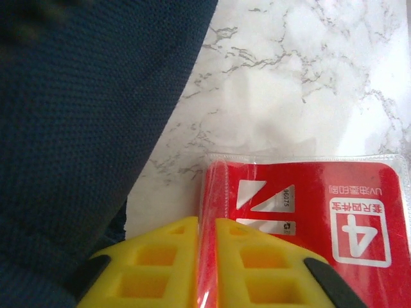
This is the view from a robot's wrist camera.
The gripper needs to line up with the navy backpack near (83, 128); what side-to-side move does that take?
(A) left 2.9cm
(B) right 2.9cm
A
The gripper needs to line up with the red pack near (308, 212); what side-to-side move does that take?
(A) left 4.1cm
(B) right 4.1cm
B
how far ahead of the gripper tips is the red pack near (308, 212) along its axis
0.9cm.
